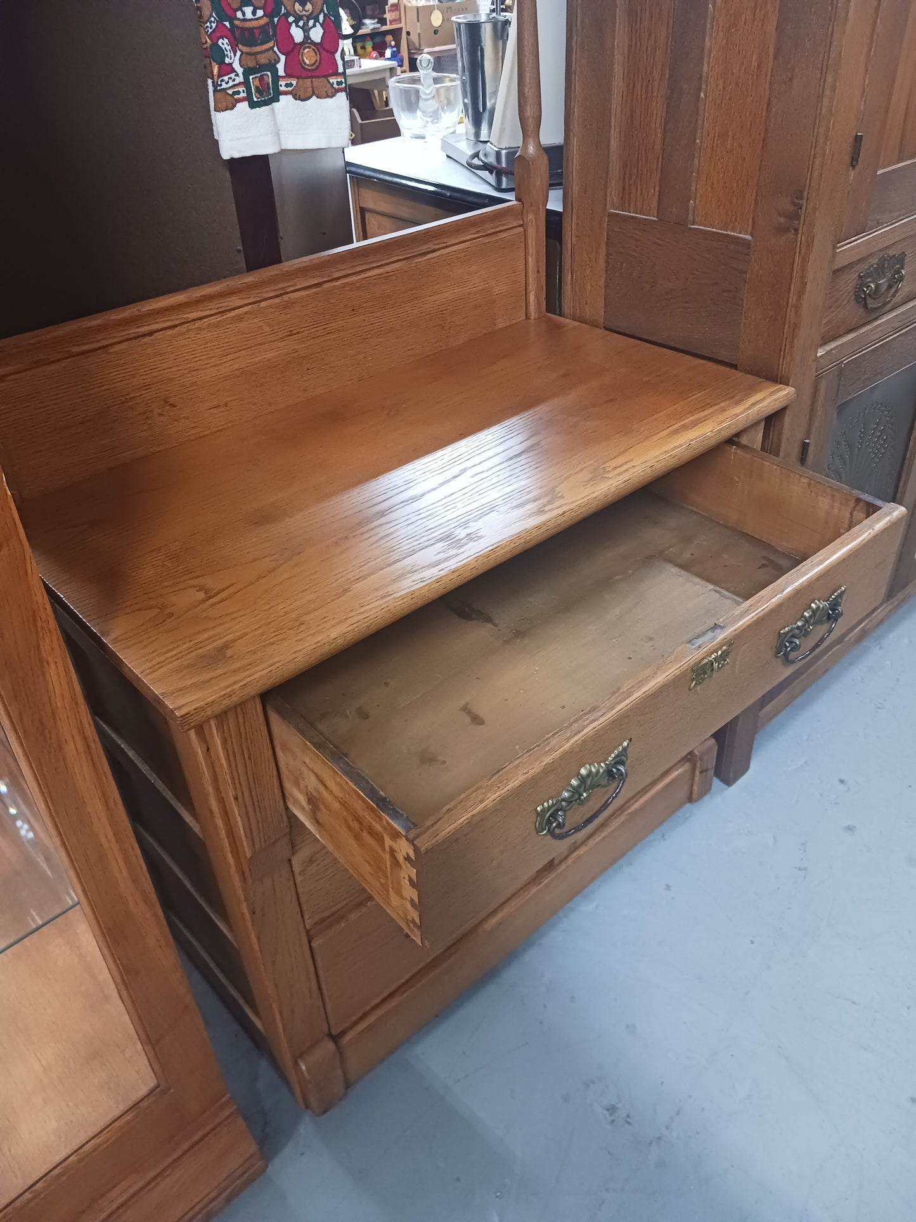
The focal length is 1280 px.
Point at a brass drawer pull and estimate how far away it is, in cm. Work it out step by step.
Pixel: (582, 794)
Opposite edges: (539, 835), (629, 746)
Size in the image = √((629 - 539)² + (835 - 746)²) = 127 px
Actual size ≈ 10.5 cm
Distance from the camera = focal length · actual size / size in the image = 1280 · 10.5 / 127 = 105.8 cm
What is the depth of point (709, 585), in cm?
133.0
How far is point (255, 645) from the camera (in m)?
1.02
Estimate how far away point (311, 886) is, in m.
1.20
